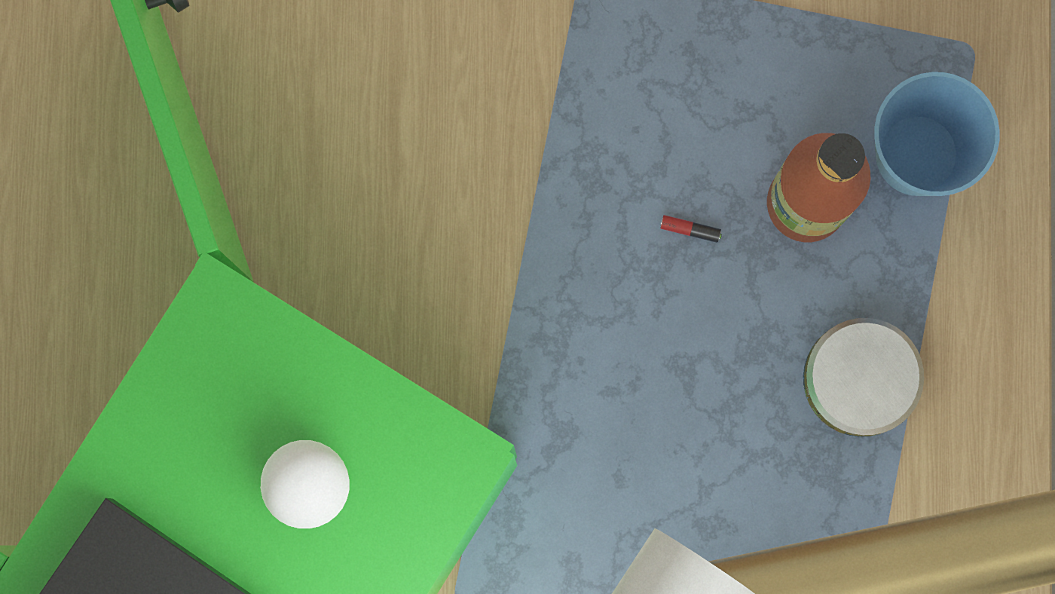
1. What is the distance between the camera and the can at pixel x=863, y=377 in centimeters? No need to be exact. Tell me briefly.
Estimated at 192 cm.
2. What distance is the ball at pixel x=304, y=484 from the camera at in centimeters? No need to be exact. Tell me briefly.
Around 168 cm.
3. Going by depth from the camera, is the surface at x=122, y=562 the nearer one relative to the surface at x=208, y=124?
Yes
